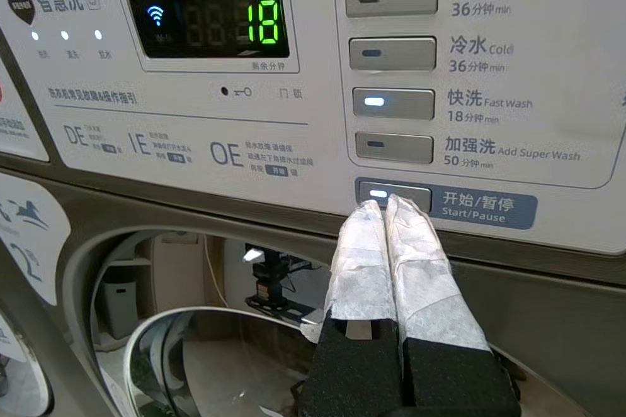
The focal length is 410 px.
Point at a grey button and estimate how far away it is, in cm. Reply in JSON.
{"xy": [388, 102], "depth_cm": 14.5}
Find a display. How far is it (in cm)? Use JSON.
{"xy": [189, 29], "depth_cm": 16.5}
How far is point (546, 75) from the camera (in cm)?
12.1
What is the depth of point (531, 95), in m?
0.126
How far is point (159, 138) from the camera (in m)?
0.203
